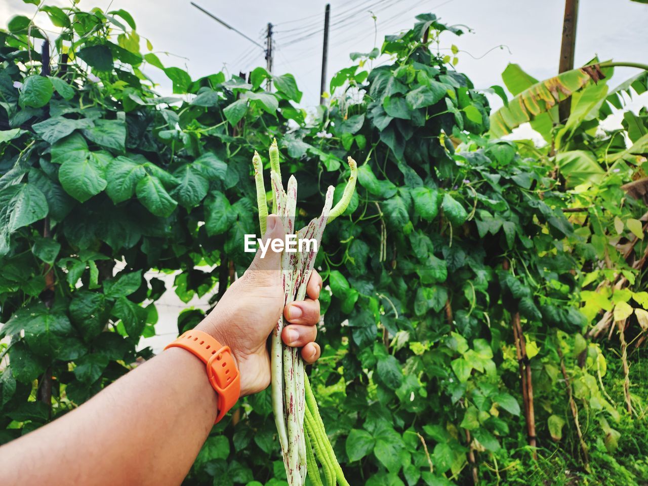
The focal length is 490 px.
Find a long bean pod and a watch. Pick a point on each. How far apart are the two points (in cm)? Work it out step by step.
Long bean pod: at (259, 192), depth ≈ 36.7 cm
Watch: at (214, 366), depth ≈ 37.6 cm
Offset across the image ≈ 13.7 cm
Depth offset = 37.6 - 36.7 = 0.9 cm
Total distance = sqrt(offset across the image^2 + depth offset^2) = sqrt(13.7^2 + 0.9^2) = 13.7 cm
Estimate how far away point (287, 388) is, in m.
0.38
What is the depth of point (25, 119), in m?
0.56
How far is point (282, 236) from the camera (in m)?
0.39
